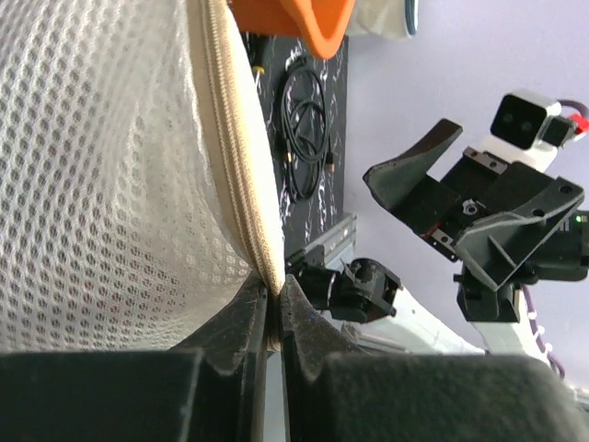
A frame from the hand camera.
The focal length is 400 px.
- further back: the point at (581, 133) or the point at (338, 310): the point at (338, 310)
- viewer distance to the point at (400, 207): 14.8 inches
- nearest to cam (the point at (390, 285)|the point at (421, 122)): the point at (390, 285)
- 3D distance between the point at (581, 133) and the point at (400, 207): 6.5 inches
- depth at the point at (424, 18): 28.0 inches
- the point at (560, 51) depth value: 25.3 inches
